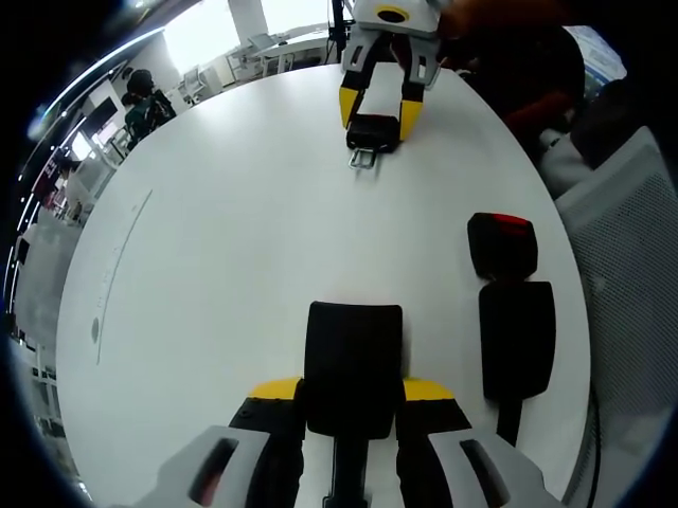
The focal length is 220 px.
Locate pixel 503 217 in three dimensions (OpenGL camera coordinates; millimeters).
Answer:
(108, 37, -129)

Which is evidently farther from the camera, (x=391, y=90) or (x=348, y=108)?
(x=391, y=90)

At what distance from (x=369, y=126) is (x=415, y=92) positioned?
6.3 centimetres

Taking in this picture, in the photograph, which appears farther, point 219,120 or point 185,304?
point 219,120

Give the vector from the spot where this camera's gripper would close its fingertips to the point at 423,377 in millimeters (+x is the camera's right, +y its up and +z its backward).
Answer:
(41, -8, -7)

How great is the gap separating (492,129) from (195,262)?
0.394 m

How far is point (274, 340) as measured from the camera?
14.0cm

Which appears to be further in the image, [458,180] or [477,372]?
[458,180]

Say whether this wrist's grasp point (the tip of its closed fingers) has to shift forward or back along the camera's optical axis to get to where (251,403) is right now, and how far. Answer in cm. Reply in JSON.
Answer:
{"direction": "back", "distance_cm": 4.5}

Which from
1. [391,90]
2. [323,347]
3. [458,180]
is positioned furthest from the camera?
[391,90]

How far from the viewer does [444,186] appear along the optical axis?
0.180 metres

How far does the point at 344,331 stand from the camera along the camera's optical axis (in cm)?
10.5

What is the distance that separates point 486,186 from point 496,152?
0.076 metres

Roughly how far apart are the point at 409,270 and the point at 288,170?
0.153 metres

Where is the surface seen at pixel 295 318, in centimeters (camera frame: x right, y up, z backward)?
(-3.7, -3.3, -14.5)

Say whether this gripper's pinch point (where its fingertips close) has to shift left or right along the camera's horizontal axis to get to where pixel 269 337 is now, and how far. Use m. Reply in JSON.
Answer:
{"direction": "left", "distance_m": 0.058}

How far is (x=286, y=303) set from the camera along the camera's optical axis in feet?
0.492

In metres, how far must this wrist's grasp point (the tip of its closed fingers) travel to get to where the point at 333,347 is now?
0.027

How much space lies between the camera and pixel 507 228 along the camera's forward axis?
12.4cm

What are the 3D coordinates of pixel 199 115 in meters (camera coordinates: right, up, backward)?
(-0.362, 0.370, -0.352)

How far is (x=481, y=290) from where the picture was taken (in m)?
0.132

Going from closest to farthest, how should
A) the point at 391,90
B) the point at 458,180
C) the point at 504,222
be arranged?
the point at 504,222 → the point at 458,180 → the point at 391,90

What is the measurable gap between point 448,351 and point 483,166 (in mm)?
190

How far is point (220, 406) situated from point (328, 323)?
0.113 metres

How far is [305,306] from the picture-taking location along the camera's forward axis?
148 mm

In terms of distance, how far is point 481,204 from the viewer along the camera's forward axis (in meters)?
0.170

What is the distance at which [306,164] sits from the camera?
20.5 centimetres
